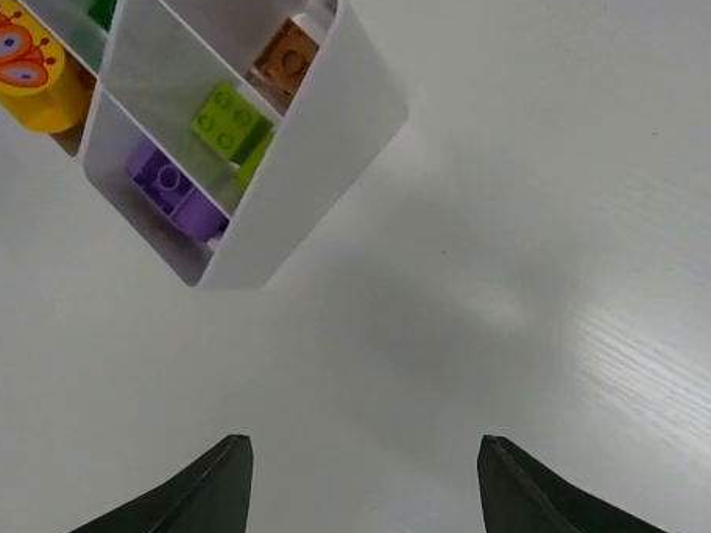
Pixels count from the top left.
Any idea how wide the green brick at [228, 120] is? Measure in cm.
The green brick at [228, 120]: about 4.0 cm.
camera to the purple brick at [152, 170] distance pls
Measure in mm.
Roughly 329 mm from the viewpoint.
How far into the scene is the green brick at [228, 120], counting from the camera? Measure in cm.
Its depth is about 34.7 cm.
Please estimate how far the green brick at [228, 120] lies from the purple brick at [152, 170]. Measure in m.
The distance is about 0.053 m.
